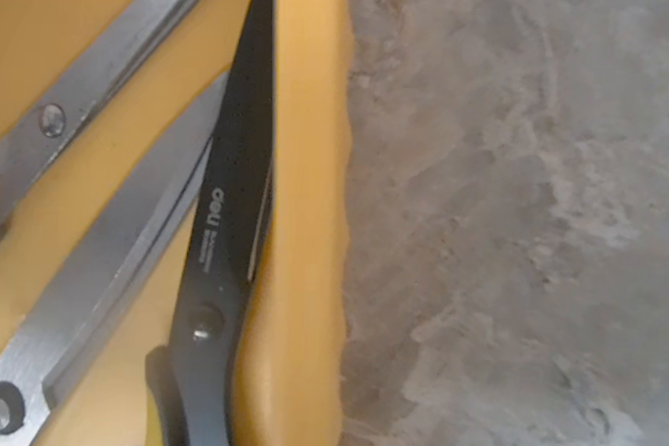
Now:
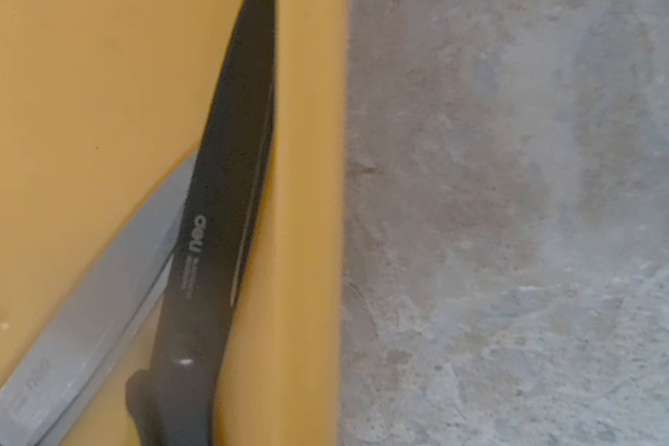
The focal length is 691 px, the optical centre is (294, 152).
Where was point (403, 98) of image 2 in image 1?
out of view
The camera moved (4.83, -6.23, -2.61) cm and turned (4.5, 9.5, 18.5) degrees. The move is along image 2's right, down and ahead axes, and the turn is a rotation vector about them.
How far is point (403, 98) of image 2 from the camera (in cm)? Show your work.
Match in image 1: out of view, so can't triangulate
Depth by eye ≈ 14.5 cm
